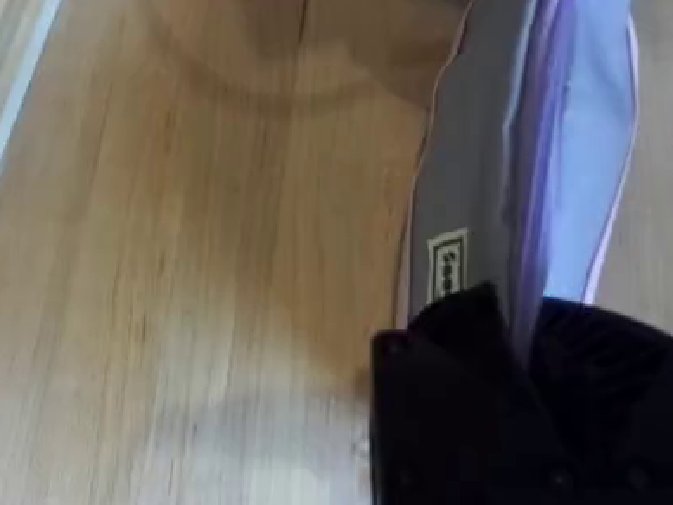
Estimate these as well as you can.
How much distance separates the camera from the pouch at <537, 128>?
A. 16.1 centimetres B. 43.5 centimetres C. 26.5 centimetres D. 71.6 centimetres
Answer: A
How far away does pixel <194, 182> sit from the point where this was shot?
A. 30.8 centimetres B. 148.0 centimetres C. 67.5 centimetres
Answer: A
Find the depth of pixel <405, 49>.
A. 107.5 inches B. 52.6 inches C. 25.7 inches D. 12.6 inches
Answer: D
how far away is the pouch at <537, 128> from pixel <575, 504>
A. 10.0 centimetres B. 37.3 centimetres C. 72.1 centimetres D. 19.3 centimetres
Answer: A
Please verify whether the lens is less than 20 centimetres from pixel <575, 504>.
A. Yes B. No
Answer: A
